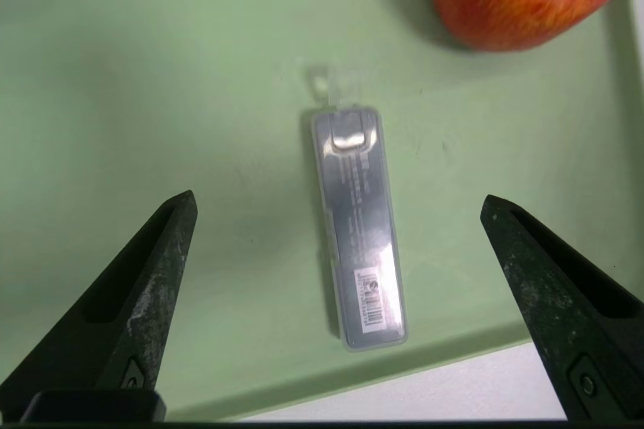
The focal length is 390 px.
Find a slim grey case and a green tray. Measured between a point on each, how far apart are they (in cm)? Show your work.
Slim grey case: at (347, 128), depth ≈ 19.4 cm
Green tray: at (114, 103), depth ≈ 20.0 cm
Offset in the image plane ≈ 12.2 cm
Depth offset = 20.0 - 19.4 = 0.6 cm
Straight-line distance = √(offset in the image plane² + depth offset²) = √(12.2² + 0.6²) = 12.2 cm
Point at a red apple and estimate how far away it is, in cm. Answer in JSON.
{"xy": [492, 24], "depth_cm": 16.3}
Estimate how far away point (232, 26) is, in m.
0.201
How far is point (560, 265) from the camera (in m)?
0.089
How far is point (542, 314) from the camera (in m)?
0.089
